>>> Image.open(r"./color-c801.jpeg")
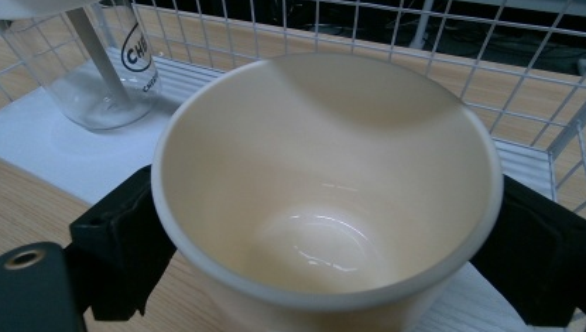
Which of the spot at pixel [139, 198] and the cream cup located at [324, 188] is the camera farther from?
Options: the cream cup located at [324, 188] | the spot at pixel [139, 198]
the cream cup located at [324, 188]
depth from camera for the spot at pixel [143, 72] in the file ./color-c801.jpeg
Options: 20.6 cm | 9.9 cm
20.6 cm
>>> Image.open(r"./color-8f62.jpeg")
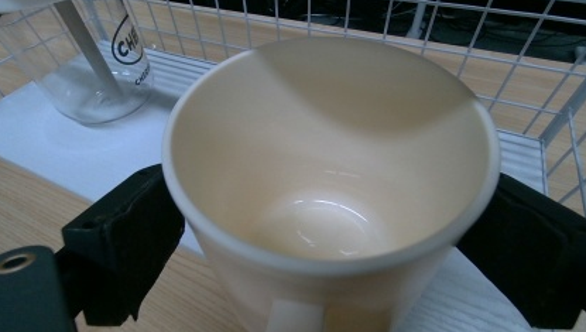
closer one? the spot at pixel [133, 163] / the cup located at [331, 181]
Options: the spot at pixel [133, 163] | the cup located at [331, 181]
the cup located at [331, 181]
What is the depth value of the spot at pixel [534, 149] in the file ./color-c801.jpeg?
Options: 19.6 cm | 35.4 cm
19.6 cm
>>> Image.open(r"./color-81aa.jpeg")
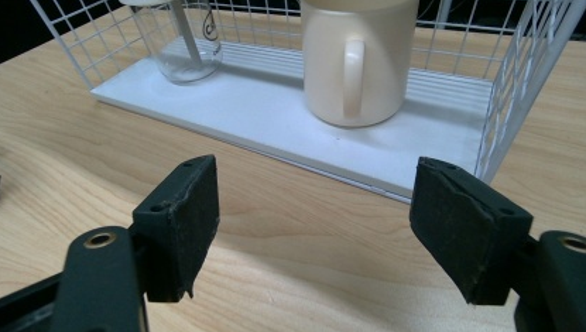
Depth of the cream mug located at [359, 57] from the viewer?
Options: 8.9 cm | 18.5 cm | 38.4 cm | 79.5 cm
18.5 cm
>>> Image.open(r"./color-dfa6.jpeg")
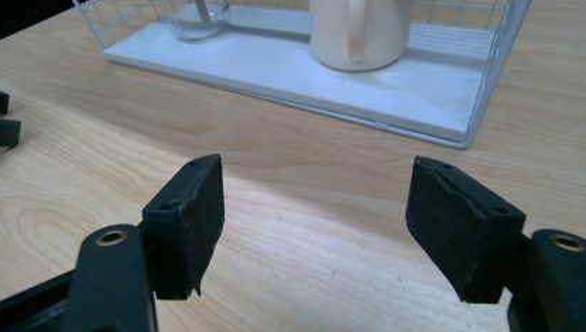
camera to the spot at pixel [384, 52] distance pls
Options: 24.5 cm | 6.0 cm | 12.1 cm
24.5 cm
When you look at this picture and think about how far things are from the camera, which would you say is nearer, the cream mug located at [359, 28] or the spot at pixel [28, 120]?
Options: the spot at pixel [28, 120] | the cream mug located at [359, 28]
the cream mug located at [359, 28]
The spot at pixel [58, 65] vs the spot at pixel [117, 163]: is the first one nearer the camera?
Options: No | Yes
No
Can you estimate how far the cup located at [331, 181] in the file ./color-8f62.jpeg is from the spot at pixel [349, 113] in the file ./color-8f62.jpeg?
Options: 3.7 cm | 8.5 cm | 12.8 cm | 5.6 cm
3.7 cm
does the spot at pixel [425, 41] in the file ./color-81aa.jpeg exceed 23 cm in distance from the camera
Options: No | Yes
Yes
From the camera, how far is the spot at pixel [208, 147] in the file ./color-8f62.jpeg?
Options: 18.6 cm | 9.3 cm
9.3 cm
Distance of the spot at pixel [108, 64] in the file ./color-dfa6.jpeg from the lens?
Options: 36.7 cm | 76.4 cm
36.7 cm
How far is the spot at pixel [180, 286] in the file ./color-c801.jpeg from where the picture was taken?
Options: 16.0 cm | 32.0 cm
16.0 cm
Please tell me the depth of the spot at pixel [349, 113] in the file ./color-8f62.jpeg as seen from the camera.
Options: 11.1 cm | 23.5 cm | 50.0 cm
11.1 cm
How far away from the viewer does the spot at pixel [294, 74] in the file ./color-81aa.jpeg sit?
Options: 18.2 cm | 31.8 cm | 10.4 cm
31.8 cm
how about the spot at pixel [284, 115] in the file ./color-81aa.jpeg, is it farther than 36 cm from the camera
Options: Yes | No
No
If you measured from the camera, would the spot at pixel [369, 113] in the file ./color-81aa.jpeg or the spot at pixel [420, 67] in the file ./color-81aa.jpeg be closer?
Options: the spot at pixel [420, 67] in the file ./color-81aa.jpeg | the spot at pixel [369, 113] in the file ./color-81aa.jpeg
the spot at pixel [369, 113] in the file ./color-81aa.jpeg
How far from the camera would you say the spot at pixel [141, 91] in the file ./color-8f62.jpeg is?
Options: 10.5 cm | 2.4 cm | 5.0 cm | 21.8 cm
21.8 cm
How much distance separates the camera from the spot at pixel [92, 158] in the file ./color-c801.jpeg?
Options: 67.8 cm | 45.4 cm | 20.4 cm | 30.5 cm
20.4 cm
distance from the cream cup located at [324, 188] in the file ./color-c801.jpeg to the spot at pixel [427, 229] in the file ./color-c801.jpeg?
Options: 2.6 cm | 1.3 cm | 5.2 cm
5.2 cm
